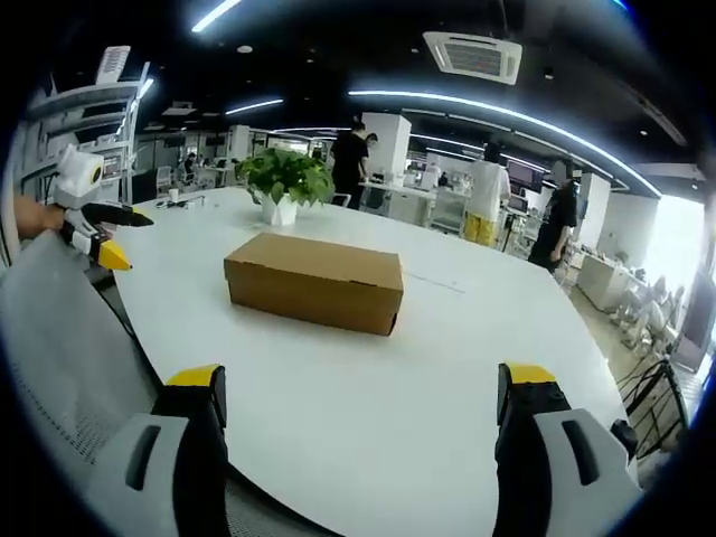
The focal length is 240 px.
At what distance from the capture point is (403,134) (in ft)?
17.17

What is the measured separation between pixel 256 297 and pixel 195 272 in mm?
227

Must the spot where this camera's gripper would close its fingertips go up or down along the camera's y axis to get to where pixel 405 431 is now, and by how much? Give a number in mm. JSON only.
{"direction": "down", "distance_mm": 134}

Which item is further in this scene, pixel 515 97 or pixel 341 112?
pixel 341 112

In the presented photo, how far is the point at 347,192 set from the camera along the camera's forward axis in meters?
3.36

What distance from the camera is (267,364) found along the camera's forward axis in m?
0.28

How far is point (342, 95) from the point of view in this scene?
4142 millimetres

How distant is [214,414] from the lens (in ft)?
0.21

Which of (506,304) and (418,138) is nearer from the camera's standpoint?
(506,304)

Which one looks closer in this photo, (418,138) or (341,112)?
(341,112)

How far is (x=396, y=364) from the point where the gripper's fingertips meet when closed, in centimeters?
21.6

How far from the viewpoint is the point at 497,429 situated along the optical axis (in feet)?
0.69

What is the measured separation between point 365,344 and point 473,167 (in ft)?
9.07

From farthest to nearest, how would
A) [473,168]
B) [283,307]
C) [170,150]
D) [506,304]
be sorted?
[170,150] > [473,168] > [506,304] > [283,307]

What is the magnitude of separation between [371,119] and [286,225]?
5409 mm

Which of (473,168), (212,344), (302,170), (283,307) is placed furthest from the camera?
(473,168)

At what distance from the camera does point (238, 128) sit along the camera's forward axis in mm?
5204

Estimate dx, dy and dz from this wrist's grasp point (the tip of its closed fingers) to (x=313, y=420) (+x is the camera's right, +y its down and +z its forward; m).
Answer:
(-0.062, 0.118, 0.091)

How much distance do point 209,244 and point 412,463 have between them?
717 millimetres

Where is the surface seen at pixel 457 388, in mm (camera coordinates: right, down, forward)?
(139, 175, 280)

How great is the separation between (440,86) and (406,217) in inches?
100.29

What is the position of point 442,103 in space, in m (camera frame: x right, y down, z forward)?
(1.703, -3.296, 3.770)

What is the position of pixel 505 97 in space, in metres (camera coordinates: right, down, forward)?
(2.453, -2.807, 2.633)

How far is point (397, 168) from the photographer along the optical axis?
18.019 ft

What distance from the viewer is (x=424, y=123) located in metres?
5.16

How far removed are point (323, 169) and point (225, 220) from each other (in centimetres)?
45.5

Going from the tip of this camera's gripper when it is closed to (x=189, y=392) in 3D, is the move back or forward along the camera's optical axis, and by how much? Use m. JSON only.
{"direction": "back", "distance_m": 0.061}
